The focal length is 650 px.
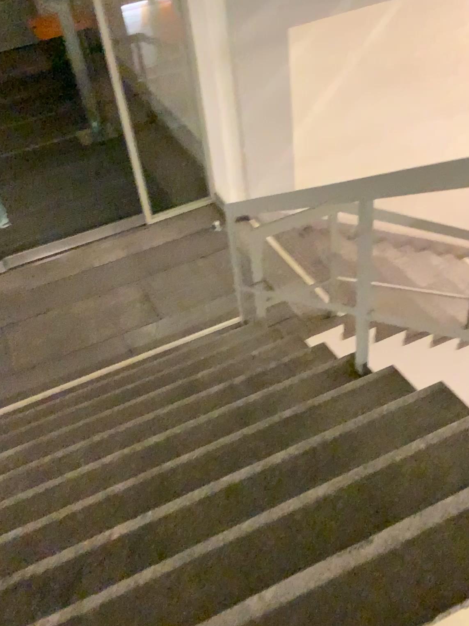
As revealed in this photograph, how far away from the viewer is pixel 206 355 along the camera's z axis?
3.88 meters

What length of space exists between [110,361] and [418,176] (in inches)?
114

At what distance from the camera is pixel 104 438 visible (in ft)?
9.81

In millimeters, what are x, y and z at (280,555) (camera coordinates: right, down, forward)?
(123, 654, 1741)

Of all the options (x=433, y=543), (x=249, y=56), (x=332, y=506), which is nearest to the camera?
(x=433, y=543)

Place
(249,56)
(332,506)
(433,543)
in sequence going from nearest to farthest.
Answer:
1. (433,543)
2. (332,506)
3. (249,56)

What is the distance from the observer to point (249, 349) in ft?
12.4

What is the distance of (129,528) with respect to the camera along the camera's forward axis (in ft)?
6.82

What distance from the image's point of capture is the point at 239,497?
2.07 metres

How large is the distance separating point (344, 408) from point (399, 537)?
962 mm

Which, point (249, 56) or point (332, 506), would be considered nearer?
point (332, 506)

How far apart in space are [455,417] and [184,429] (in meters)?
1.14

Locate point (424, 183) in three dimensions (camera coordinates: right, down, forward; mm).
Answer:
(543, -370, 1873)

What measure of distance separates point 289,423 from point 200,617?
1.00m

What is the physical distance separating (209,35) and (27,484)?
11.3 feet

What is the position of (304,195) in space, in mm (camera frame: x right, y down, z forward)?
(267, -445, 2495)

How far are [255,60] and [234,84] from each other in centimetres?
24

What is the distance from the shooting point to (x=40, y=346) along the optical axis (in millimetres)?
4714

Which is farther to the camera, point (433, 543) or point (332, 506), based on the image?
point (332, 506)

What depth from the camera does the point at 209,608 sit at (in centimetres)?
165

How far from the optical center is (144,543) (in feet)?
6.50

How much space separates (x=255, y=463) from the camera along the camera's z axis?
2.27 meters
